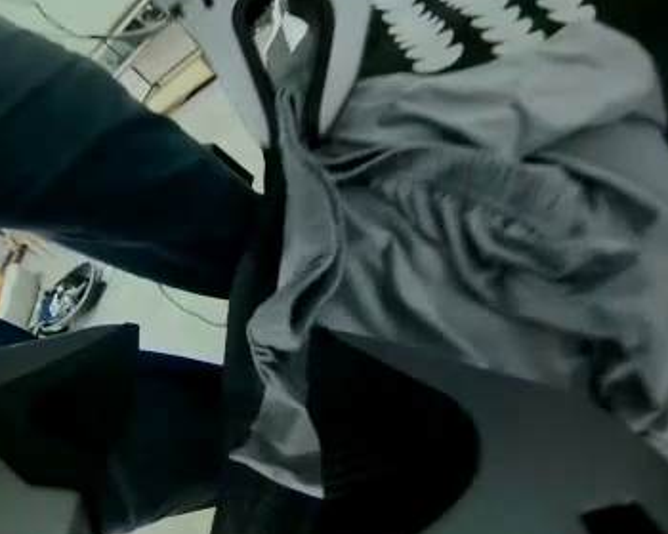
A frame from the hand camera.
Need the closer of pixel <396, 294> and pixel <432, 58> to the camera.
pixel <396, 294>
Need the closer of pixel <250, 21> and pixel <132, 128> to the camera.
pixel <250, 21>
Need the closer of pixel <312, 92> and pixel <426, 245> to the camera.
pixel <312, 92>
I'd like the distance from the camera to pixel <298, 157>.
14.6 centimetres
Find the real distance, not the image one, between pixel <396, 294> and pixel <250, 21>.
17.0 centimetres
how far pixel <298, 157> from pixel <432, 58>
17.2 centimetres
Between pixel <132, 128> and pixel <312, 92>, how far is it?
18.9 centimetres
